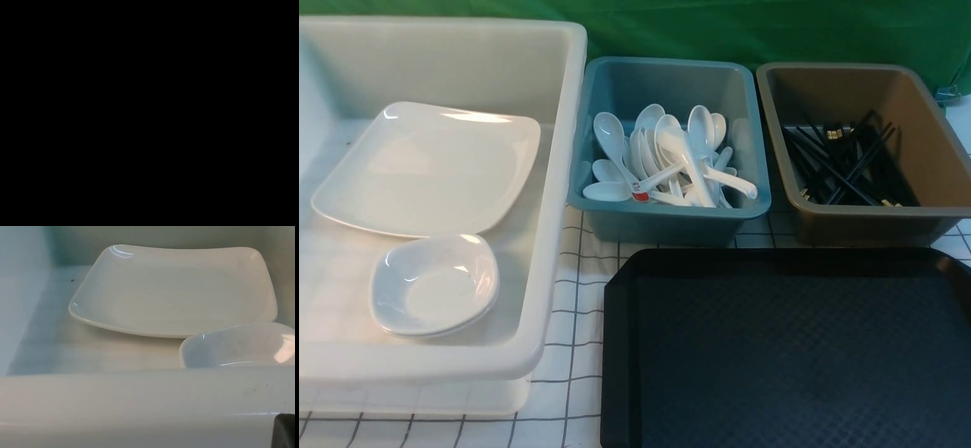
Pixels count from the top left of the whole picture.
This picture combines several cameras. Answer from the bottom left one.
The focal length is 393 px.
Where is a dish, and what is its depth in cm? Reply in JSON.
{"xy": [251, 345], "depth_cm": 36.9}
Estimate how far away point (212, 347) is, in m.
0.363
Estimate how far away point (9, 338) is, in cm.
38.6
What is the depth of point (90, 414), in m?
0.146
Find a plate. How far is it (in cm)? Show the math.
Pixel: (176, 289)
Endpoints: (77, 289), (274, 294)
Size in the image = sqrt((274 - 77)**2 + (294 - 289)**2) = 197 px
True size ~ 23.7 cm
Depth = focal length * true size / size in the image = 393 * 23.7 / 197 = 47.3 cm
